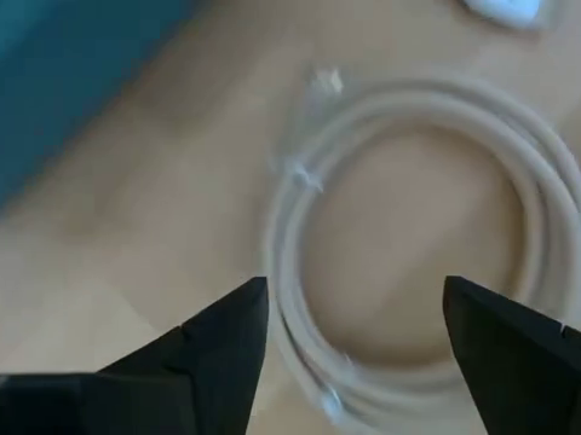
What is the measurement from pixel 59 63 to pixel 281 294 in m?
0.113

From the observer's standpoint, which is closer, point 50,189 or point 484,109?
point 484,109

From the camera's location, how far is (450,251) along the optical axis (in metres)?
0.159

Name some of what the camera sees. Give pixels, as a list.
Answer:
- coiled beige USB cable (424, 243)

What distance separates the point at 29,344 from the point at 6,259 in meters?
0.040

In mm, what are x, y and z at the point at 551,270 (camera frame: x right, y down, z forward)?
(109, 22, 155)

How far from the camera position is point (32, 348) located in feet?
0.597

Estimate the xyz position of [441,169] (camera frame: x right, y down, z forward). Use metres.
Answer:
(0.062, -0.020, 0.158)

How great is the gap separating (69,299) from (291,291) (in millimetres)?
98

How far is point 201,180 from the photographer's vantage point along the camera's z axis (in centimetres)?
16.9

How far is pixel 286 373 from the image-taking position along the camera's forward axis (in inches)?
6.69

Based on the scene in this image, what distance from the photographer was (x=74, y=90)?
0.139 m

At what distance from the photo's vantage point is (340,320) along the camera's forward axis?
0.545 feet

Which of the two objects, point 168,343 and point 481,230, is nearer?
point 168,343

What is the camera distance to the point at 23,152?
0.146 metres

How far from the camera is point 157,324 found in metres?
0.175

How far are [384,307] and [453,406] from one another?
0.173 feet

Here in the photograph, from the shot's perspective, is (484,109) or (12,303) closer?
(484,109)
